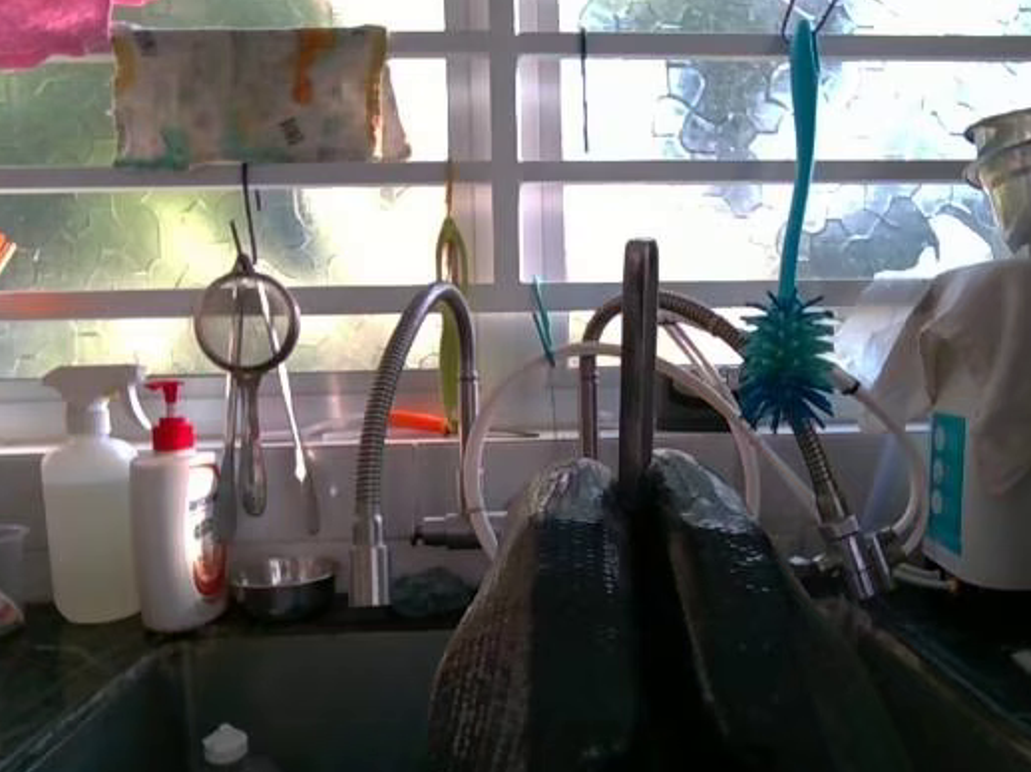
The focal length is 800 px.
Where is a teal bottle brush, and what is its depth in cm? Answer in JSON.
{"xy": [787, 335], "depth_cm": 48.3}
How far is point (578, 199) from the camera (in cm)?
68.4
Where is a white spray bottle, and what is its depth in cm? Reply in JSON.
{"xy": [88, 502], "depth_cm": 58.5}
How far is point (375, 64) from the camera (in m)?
0.63
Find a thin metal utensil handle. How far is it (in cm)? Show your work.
Pixel: (637, 357)
Endpoints: (635, 486), (641, 240)
Size in pixels = √((641 − 635)² + (486 − 240)²) = 246 px
Real size ≈ 3.0 cm
Depth = focal length × real size ÷ size in pixels = 800 × 3.0 ÷ 246 = 9.8 cm
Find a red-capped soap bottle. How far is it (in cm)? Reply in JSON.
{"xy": [176, 516], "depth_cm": 57.5}
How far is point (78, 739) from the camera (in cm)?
45.9
